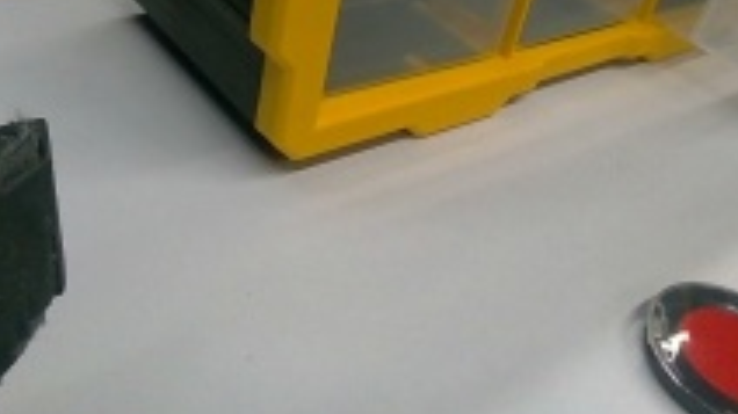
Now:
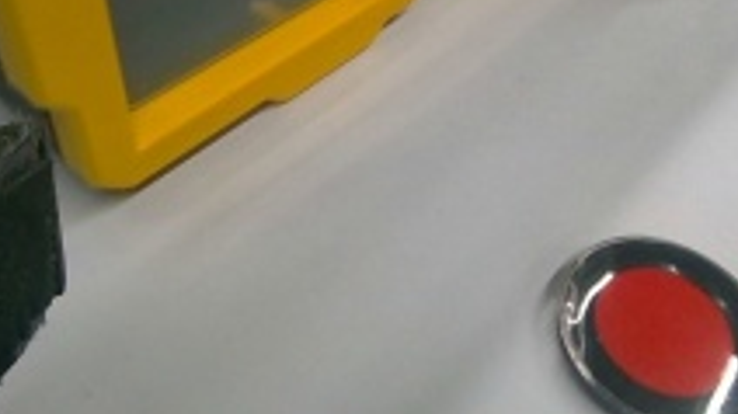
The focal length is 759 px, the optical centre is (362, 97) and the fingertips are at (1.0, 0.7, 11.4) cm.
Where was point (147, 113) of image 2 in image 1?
[327, 103]
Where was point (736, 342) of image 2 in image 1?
out of view
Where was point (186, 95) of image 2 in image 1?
[354, 101]
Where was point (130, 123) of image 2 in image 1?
[318, 102]
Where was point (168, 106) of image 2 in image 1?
[341, 104]
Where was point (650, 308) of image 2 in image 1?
[728, 339]
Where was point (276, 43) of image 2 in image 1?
[427, 83]
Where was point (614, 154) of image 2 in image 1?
[698, 231]
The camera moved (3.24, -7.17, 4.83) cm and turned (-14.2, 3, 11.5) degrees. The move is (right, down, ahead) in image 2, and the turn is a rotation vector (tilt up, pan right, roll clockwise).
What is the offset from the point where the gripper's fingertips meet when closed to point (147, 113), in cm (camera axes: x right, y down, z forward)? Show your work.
Match in image 1: (327, 103)
Lens distortion: small
With the camera's turn undone = (327, 103) rotated by (14.2, -3, -11.5) degrees = (268, -76)
Parallax in y = -76 - 113 = -189 px
Pixels from centre = -76 - 97 = -173 px
Depth = (focal length * move down - pixels from centre * move ahead) / parallax = (759 * (-7.17) - (-173) * 4.83) / (-189) = (-5442.03 - (-835.59)) / (-189) = -4606.44 / (-189) = 24.4 cm
Right of the camera = (x - centre x) * depth / focal length = (147 - 362) * 24.4 / 759 = -6.9 cm
Down from the camera = (y - centre y) * depth / focal length = (113 - 97) * 24.4 / 759 = 0.5 cm
Offset = (right, down, depth) - fingertips = (-6.9, 0.5, 24.4) - (1.0, 0.7, 11.4) = (-7.9, -0.2, 13.0) cm
Between the fingers? no
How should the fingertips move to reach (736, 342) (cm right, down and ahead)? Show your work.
Match in image 1: out of view, so can't triangulate
Depth by eye ≈ 21.9 cm
Right of the camera = (x - centre x) * depth / focal length = (736 - 362) * 21.9 / 759 = 10.8 cm
Down from the camera = (y - centre y) * depth / focal length = (342 - 97) * 21.9 / 759 = 7.1 cm
Offset = (right, down, depth) - fingertips = (10.8, 7.1, 21.9) - (1.0, 0.7, 11.4) = (9.8, 6.4, 10.5) cm
Between the fingers? no
